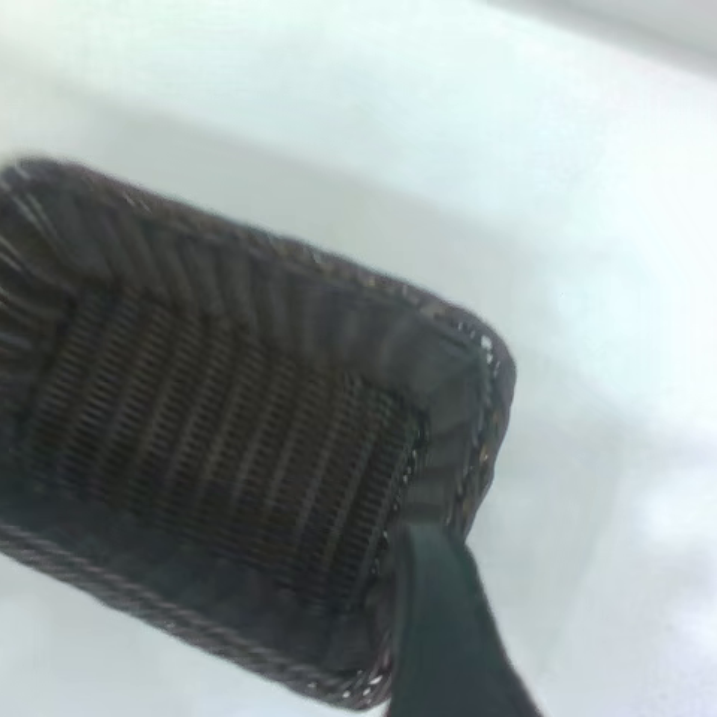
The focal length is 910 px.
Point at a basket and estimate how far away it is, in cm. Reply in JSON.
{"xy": [187, 420], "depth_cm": 53.2}
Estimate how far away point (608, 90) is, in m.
0.519
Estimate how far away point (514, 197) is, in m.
0.521
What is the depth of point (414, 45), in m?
0.545
